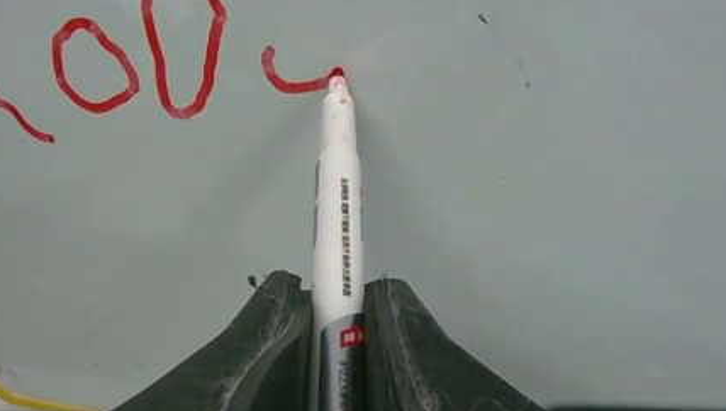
### Depth to the point at (255, 192), please.
21.1 centimeters.

### Depth to the point at (273, 43), please.
18.5 centimeters.

### Depth to the point at (290, 376), please.
9.8 centimeters.

### Depth to the point at (68, 46), please.
19.5 centimeters.

### Depth to the point at (124, 194), please.
21.8 centimeters.

### Depth to the point at (484, 60), please.
17.9 centimeters.

### Find the depth of the point at (682, 382).
22.6 centimeters.

